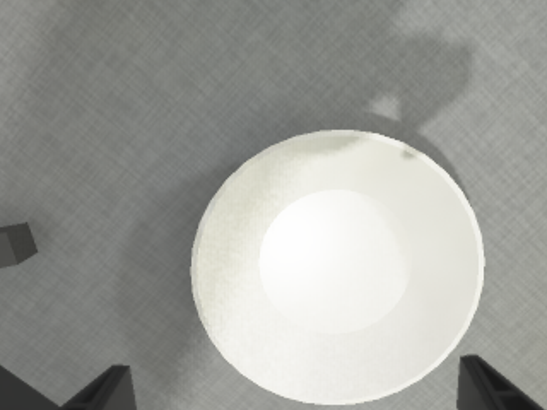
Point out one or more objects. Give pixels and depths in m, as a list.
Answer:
- plate (337, 267): 0.268 m

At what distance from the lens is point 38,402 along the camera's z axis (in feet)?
2.263

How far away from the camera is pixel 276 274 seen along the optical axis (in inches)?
10.67

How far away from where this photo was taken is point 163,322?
0.940ft

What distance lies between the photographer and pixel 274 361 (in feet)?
0.886

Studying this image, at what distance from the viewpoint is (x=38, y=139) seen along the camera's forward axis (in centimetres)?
26.5
